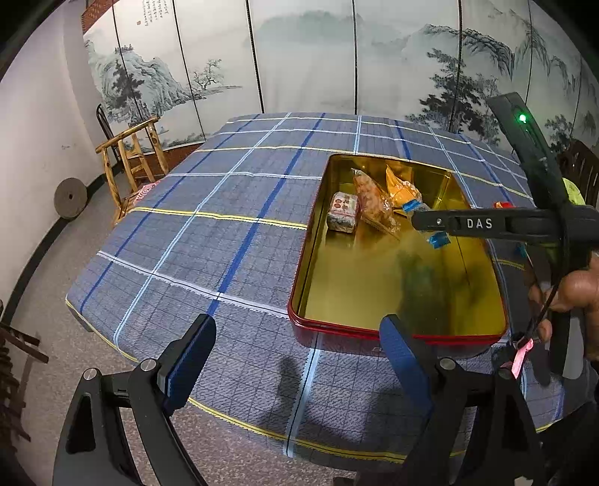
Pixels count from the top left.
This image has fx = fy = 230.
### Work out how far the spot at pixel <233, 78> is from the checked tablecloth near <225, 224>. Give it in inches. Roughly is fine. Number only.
46

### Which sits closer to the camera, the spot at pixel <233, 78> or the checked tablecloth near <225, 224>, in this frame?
checked tablecloth near <225, 224>

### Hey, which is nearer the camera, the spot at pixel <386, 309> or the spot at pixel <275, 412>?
spot at pixel <275, 412>

